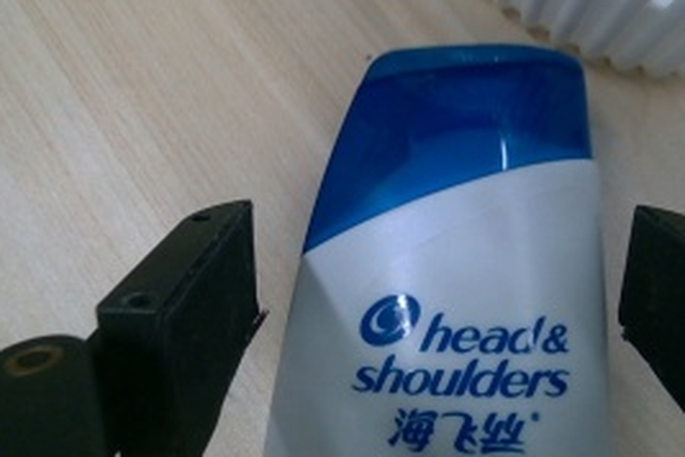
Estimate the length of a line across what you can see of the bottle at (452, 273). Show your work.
True size ≈ 5.1 cm
Opposite edges: (298, 273), (601, 273)
Size in pixels = 601 - 298 = 303 px
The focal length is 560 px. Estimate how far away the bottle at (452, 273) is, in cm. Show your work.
Depth = focal length × true size / size in pixels = 560 × 5.1 / 303 = 9.4 cm
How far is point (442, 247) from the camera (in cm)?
8.9
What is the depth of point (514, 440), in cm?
8.2
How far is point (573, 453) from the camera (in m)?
0.08
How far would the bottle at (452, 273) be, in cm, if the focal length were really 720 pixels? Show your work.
Depth = focal length × true size / size in pixels = 720 × 5.1 / 303 = 12.1 cm
